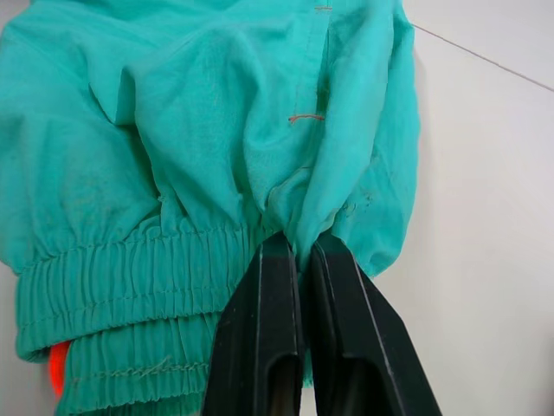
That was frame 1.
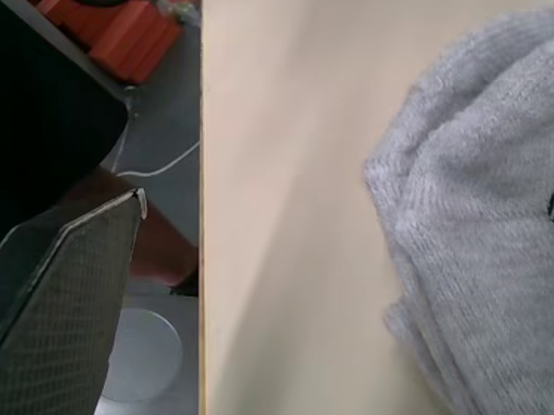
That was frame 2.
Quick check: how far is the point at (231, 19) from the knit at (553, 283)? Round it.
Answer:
It's about 19 cm.
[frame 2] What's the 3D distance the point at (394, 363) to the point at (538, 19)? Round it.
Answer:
That's roughly 7 cm.
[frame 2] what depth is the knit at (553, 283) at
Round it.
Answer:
9 cm, roughly.
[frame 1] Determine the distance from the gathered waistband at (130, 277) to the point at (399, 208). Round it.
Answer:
The distance is about 9 cm.
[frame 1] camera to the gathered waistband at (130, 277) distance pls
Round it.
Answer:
Around 10 cm.
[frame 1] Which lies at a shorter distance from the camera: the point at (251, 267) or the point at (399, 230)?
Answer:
The point at (251, 267) is closer.
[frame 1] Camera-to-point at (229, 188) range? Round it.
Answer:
11 cm.
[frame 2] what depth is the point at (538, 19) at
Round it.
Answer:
Its depth is about 11 cm.
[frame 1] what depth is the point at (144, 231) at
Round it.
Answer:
Maybe 11 cm.
